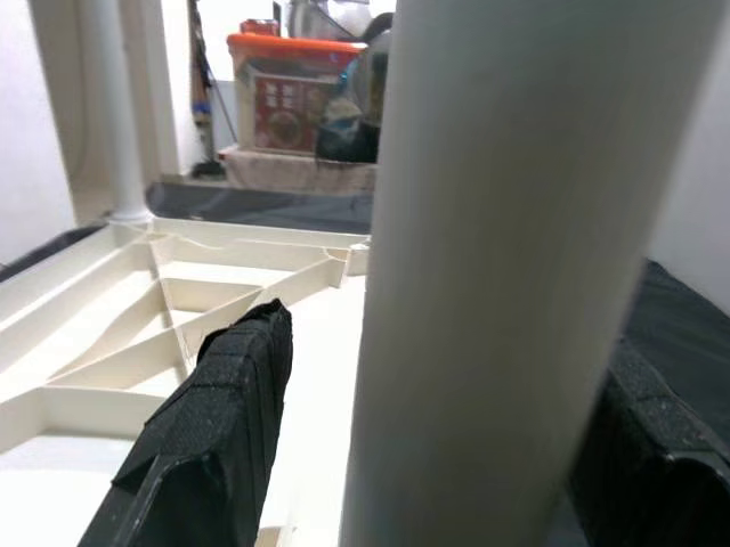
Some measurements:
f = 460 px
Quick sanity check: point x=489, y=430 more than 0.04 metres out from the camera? yes
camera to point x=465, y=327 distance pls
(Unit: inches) 2.4 inches
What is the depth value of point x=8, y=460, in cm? 24.5 centimetres
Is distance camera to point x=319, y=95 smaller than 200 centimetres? yes
